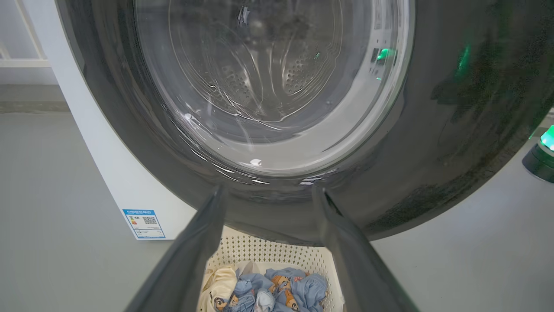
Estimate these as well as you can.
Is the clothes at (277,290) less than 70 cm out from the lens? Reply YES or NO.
YES

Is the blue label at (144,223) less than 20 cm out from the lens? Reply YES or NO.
NO

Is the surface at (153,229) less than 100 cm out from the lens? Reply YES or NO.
YES

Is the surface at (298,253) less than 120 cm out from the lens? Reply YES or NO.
YES

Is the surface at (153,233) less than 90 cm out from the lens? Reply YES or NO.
YES

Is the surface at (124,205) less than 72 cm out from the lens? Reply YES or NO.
YES

